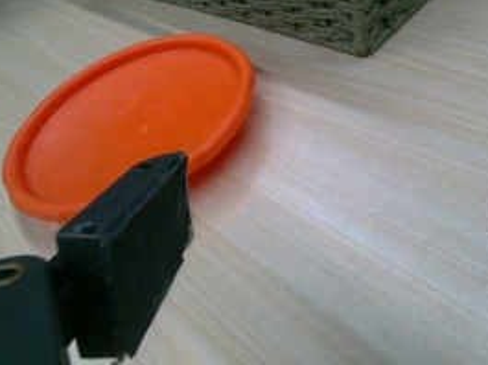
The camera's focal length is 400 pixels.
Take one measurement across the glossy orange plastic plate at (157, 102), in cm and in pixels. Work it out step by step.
Physical span ≈ 14.8 cm
Edge pixels: (5, 169), (254, 73)
Apparent span = √((254 − 5)² + (169 − 73)²) = 267 px
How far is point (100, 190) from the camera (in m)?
0.213
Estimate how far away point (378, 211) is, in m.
0.175
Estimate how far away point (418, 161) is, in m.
0.189
